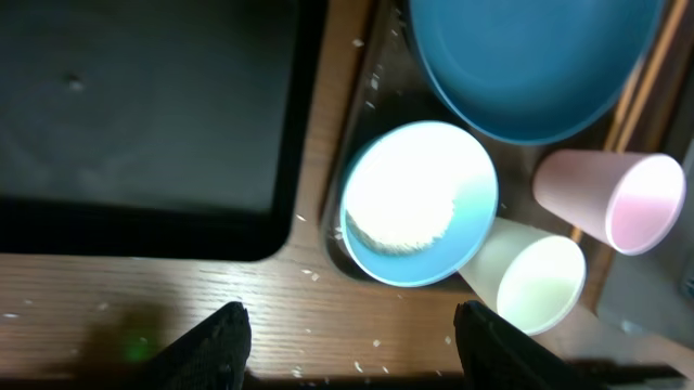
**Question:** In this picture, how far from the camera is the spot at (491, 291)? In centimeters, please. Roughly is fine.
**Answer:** 25 cm

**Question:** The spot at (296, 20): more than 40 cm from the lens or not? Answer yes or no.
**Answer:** no

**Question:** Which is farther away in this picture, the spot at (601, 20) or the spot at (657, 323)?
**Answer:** the spot at (657, 323)

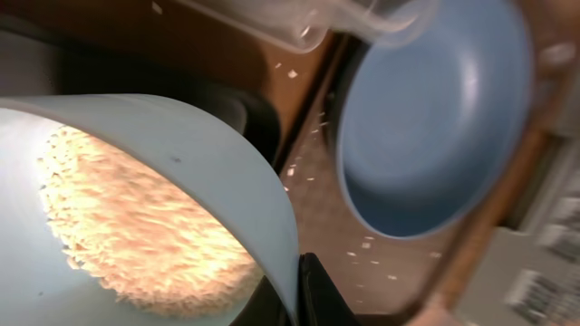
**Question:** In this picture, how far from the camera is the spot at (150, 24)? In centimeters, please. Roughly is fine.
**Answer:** 17 cm

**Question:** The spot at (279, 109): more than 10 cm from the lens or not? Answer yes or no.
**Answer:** yes

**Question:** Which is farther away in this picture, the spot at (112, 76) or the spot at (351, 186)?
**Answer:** the spot at (351, 186)

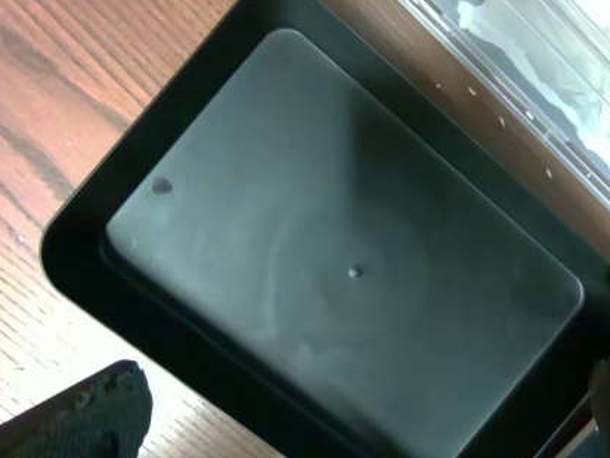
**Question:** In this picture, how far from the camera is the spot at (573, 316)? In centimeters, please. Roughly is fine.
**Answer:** 28 cm

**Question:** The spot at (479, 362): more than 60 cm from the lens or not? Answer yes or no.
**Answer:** no

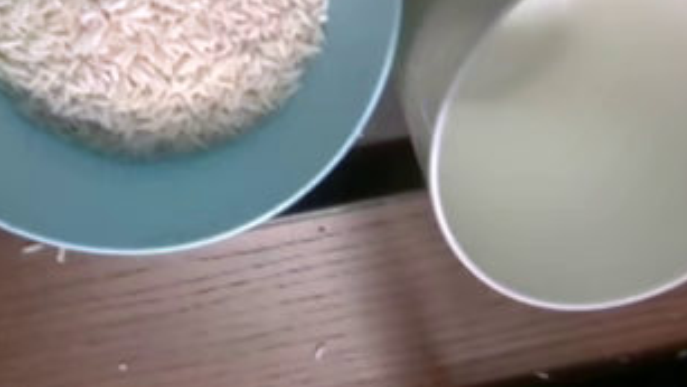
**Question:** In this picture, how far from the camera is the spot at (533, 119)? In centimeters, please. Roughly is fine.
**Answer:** 19 cm

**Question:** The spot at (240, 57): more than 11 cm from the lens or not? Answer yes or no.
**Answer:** yes

